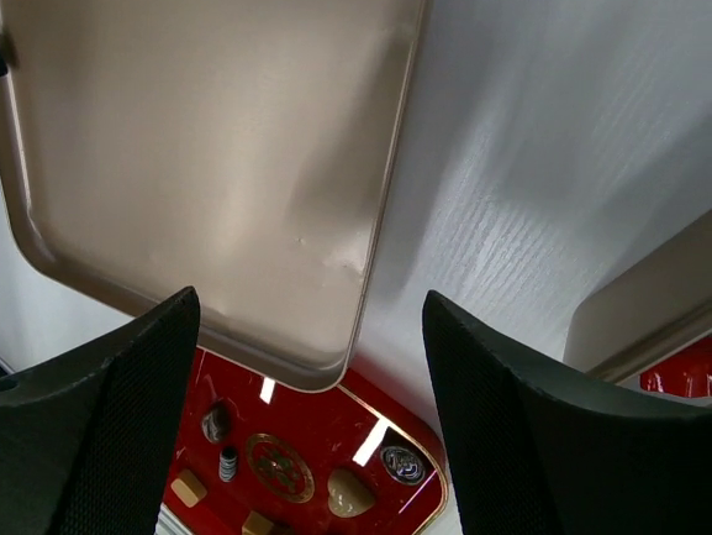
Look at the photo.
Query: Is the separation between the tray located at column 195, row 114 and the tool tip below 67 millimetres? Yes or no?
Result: No.
